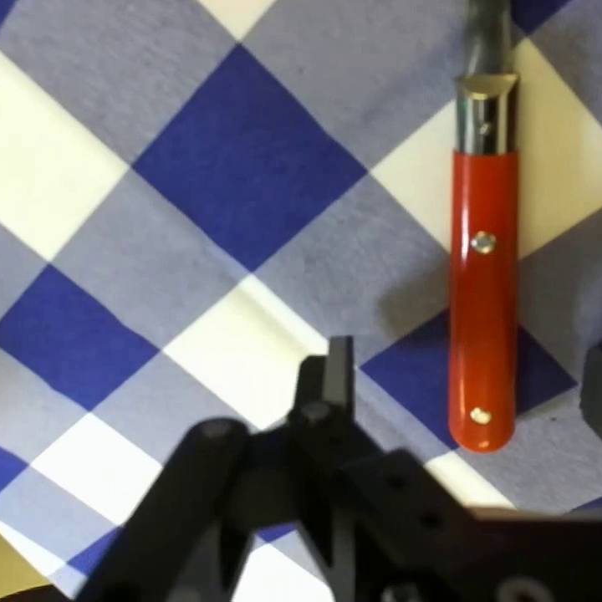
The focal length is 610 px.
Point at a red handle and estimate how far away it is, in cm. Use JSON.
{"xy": [484, 172], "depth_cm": 13.4}
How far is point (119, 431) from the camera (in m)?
0.210
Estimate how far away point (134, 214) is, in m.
0.162
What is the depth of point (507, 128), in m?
0.130
